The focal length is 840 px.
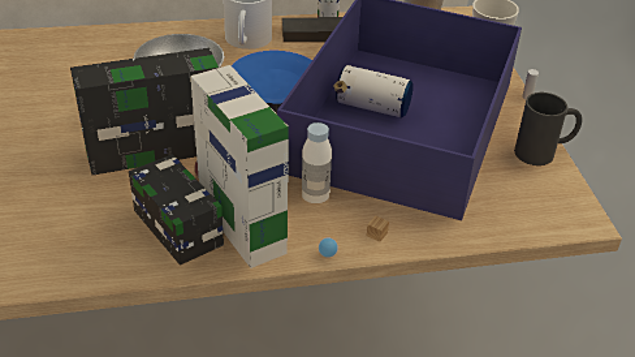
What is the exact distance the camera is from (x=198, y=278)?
1156 millimetres

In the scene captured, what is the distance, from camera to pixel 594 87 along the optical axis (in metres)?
2.70

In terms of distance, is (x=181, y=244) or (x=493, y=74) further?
(x=493, y=74)

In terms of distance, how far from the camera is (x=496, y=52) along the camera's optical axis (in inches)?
59.76

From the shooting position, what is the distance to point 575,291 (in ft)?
6.60

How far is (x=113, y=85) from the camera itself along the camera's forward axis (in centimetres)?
122.8

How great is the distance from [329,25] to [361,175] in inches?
18.53

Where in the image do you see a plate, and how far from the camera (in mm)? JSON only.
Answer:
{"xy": [272, 73], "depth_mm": 1544}

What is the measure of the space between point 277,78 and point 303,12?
322 mm

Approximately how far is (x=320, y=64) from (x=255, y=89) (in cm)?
15.6

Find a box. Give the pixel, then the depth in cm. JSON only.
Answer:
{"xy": [177, 209], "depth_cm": 114.7}

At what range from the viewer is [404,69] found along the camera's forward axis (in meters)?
1.57

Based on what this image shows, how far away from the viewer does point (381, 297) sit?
1978mm

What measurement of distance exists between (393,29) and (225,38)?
0.32m

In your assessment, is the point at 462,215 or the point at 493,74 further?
the point at 493,74

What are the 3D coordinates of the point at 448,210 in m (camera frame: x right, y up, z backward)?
(0.197, -0.048, -1.259)

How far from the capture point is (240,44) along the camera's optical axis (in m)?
1.61

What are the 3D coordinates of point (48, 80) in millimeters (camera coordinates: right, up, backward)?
(-473, 173, -1509)
